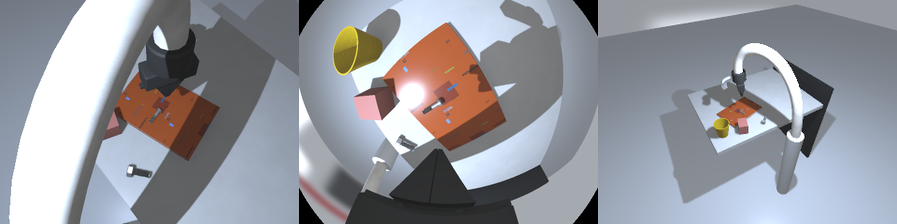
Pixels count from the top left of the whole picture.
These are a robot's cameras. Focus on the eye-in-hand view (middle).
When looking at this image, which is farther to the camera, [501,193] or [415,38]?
[501,193]

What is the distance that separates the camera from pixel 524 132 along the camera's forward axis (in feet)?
0.811

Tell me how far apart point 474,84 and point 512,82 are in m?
0.089

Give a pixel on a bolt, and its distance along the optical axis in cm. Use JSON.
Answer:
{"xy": [432, 106], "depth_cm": 19.1}

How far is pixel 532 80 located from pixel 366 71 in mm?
382

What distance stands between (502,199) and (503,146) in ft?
1.089

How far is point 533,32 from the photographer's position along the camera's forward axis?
0.125 metres

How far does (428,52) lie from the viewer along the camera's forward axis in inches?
6.10

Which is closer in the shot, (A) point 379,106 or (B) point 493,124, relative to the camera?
(A) point 379,106

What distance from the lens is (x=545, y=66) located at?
15.8 centimetres

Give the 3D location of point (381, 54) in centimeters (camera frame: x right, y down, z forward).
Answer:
(-13.8, -11.9, 16.2)

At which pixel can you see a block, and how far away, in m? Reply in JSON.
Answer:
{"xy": [375, 103], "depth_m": 0.149}

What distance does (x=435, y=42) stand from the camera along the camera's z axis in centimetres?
14.7

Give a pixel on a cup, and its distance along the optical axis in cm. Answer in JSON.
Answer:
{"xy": [363, 51], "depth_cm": 10.2}

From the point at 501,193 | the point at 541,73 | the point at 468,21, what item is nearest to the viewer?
the point at 468,21

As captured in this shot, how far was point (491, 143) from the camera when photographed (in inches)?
10.38

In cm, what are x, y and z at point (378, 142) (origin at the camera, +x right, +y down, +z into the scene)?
(-94.7, 41.3, 113.9)

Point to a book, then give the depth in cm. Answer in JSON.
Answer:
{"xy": [447, 83], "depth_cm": 18.0}

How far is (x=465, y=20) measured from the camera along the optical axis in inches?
5.27

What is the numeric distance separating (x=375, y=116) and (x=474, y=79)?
19.5 cm

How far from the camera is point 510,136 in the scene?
253 millimetres
